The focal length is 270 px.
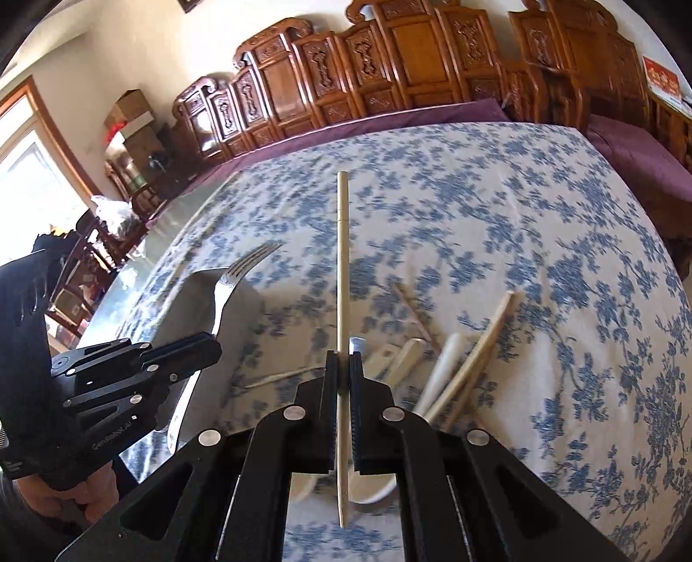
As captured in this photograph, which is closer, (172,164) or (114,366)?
(114,366)

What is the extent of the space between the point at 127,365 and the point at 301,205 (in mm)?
383

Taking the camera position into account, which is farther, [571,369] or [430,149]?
[430,149]

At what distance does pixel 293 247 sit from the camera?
383 millimetres

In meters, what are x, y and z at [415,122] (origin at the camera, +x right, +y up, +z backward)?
(0.262, 0.599, -0.874)

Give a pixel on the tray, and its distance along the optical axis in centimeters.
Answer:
[186, 314], 33.5 centimeters

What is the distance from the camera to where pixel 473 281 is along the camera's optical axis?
0.246 meters

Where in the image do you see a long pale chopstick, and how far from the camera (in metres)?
(342, 261), 0.128 metres

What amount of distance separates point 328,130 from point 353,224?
0.998m

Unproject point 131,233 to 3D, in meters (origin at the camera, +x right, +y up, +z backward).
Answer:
(-1.522, 0.359, -1.473)

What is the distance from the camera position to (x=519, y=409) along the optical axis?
6.18 inches

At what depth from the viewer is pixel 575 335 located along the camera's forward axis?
0.171 metres

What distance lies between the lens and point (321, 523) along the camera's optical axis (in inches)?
5.77

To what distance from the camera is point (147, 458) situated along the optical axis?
222mm

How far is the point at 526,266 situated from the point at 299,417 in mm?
260

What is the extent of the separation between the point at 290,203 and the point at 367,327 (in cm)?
31.8

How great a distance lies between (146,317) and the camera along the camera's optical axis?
1.416ft

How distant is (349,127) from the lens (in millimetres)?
1056

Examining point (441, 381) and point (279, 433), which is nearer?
point (279, 433)

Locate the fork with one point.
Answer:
[228,283]
